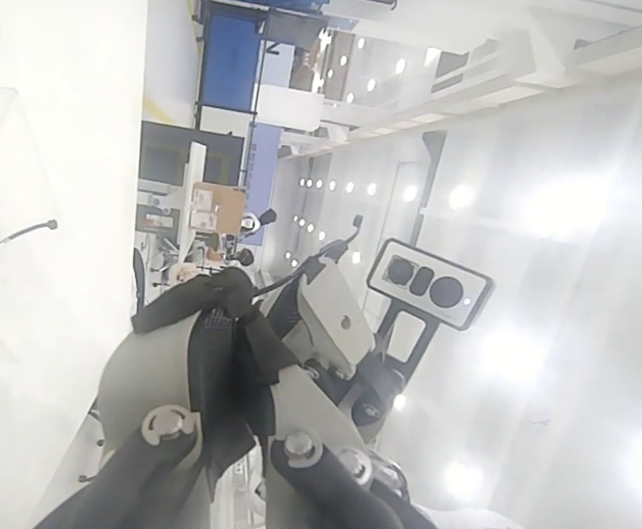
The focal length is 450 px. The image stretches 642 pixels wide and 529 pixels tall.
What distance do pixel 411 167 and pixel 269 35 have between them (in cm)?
243.4

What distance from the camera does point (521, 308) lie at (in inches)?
197.97

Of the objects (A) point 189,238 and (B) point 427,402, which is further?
(B) point 427,402

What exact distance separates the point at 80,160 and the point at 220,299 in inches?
14.51

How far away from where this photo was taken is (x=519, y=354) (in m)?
4.902

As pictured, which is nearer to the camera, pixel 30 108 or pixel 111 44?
pixel 30 108

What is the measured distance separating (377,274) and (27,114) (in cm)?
25.8

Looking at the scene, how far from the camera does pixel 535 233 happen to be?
202.72 inches

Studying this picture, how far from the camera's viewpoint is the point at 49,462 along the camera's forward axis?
0.381 meters

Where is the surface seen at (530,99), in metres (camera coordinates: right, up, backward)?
(2.132, 1.672, -5.639)

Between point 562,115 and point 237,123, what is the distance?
11.588ft

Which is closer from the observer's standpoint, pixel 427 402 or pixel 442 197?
pixel 427 402

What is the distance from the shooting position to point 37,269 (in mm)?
329

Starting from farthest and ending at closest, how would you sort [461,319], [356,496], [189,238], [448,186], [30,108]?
[448,186], [189,238], [30,108], [461,319], [356,496]

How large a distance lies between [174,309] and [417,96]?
262.22 inches

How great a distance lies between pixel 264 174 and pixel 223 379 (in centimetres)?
624.3

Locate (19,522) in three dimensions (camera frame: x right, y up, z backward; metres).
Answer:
(-0.251, -0.215, -0.318)

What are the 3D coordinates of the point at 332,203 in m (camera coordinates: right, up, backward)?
(0.090, 0.775, -6.608)

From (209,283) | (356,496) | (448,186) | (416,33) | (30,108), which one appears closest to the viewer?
(356,496)

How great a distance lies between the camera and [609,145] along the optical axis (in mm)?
4827

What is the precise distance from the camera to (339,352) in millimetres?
183

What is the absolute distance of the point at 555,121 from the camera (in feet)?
17.429

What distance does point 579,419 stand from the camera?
427.6 cm
